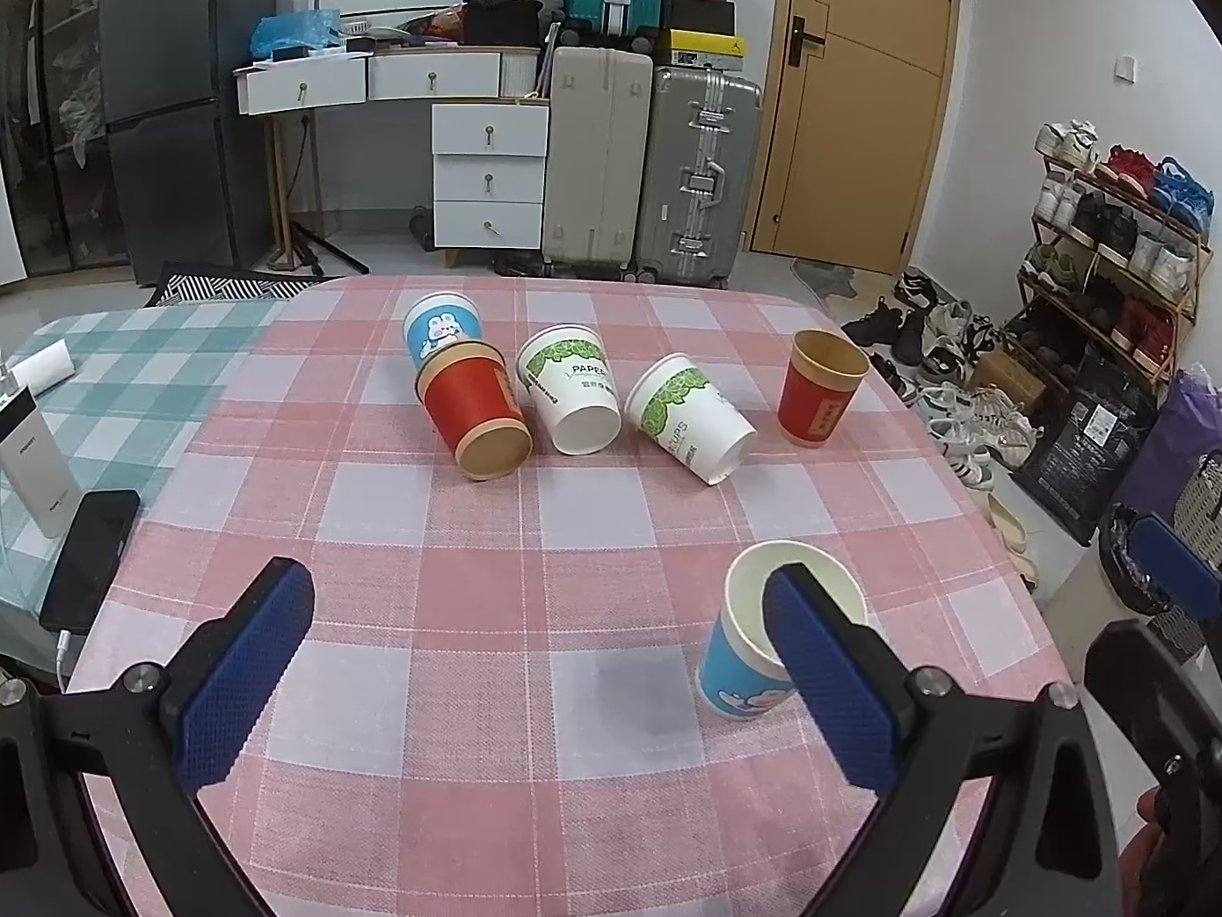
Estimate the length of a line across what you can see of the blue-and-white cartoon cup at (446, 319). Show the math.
Physical size ≈ 6.8 cm
Opposite edges: (405, 340), (475, 306)
Size in the image = √((475 − 405)² + (340 − 306)²) = 78 px
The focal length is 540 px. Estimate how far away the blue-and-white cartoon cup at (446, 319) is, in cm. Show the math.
Depth = focal length × physical size ÷ size in the image = 540 × 6.8 ÷ 78 = 47.1 cm
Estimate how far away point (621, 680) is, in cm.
26.8
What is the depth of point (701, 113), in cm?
141.7
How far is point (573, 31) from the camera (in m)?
1.35
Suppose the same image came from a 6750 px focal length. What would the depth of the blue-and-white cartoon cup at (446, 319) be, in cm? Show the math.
Depth = focal length × physical size ÷ size in the image = 6750 × 6.8 ÷ 78 = 588.5 cm
